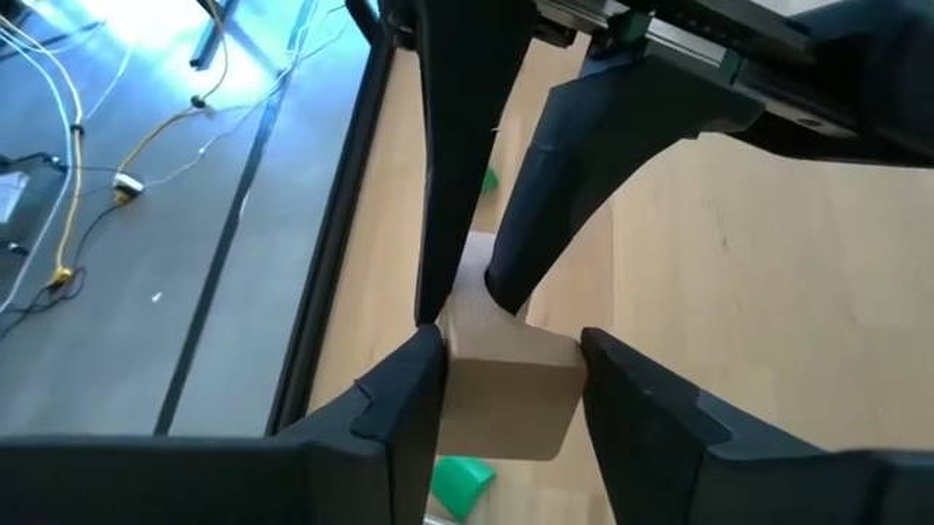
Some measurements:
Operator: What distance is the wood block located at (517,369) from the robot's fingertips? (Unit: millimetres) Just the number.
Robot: 11
